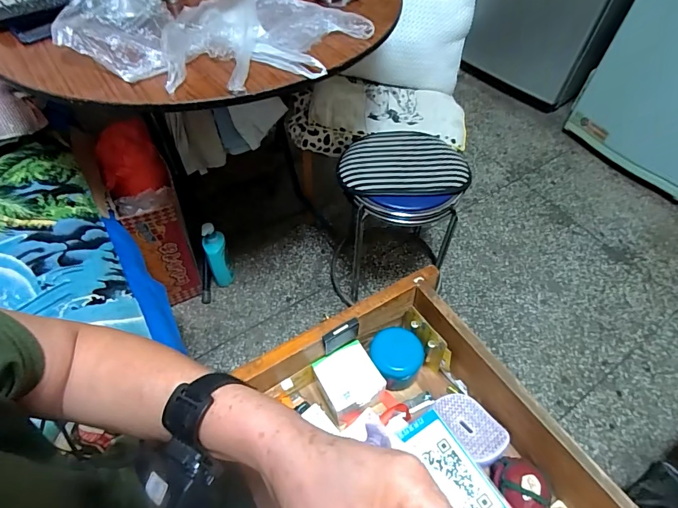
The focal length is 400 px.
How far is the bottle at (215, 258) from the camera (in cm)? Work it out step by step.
Endpoints: (209, 222), (223, 287)
Actual size ~ 20.5 cm
Size in pixels = sqrt((223 - 209)**2 + (287 - 222)**2) = 66 px
Depth = focal length * actual size / size in pixels = 400 * 20.5 / 66 = 124.2 cm
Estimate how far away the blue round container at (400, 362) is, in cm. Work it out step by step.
Endpoints: (396, 326), (396, 390)
Actual size ~ 8.7 cm
Size in pixels = 390 - 326 = 64 px
Depth = focal length * actual size / size in pixels = 400 * 8.7 / 64 = 54.4 cm
